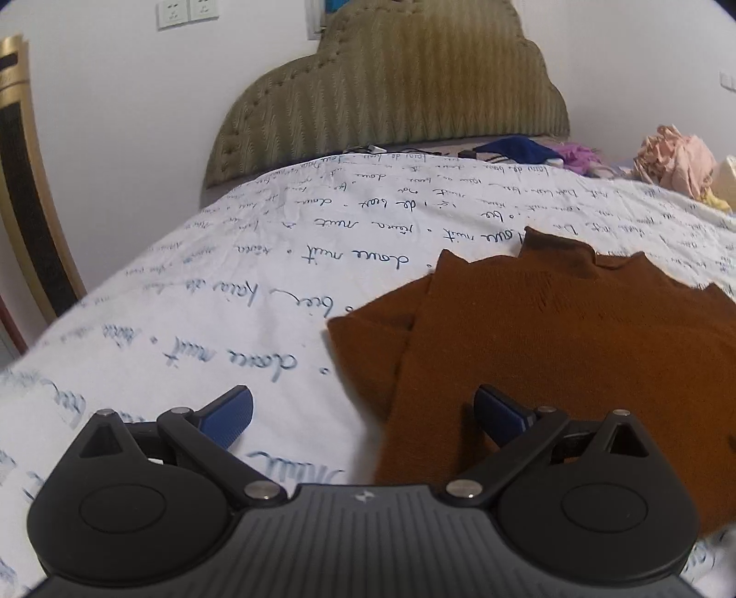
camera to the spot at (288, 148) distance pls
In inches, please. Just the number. 34.8
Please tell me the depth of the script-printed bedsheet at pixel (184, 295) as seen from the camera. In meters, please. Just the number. 0.250
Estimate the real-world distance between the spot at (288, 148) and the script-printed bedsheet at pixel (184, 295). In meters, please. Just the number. 0.772
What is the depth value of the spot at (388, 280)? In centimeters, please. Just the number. 27.6
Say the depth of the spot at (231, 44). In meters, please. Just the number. 0.681
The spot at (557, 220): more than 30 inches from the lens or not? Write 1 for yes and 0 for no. 0
